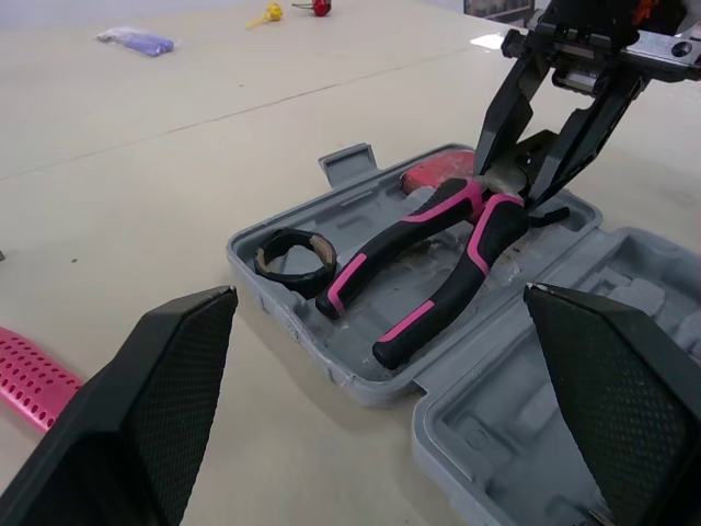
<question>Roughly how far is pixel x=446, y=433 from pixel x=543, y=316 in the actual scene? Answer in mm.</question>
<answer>Looks like 73 mm.</answer>
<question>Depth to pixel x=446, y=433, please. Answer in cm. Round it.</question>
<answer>Close to 15 cm.</answer>
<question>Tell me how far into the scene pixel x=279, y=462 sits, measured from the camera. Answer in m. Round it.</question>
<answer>It's about 0.15 m away.</answer>
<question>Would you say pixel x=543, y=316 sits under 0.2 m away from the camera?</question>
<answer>Yes</answer>
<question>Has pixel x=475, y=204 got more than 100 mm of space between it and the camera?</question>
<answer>Yes</answer>
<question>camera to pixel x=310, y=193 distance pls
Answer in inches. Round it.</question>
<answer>11 in, roughly.</answer>
